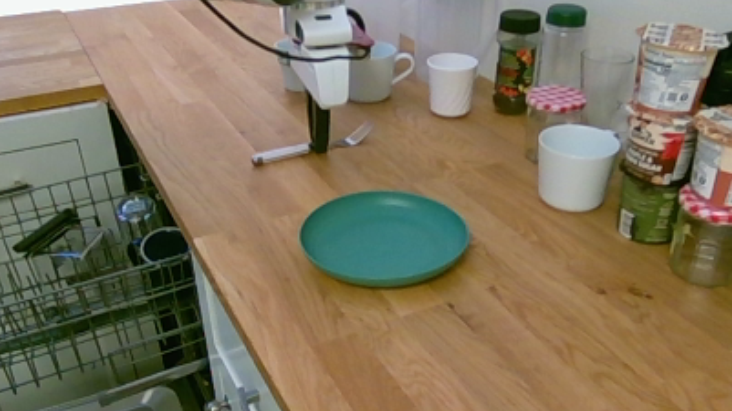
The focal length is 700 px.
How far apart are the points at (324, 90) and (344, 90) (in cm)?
2.7
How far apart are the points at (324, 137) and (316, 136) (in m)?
0.012
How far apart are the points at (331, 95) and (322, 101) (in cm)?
1.4
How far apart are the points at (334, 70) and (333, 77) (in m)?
0.009
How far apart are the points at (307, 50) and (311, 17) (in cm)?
4.5
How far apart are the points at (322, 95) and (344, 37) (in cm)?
7.8
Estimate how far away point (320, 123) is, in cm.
99.7
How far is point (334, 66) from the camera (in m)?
0.894
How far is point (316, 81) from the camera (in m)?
0.895
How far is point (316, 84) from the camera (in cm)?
89.7
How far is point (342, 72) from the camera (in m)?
0.899
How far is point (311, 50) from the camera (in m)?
0.891
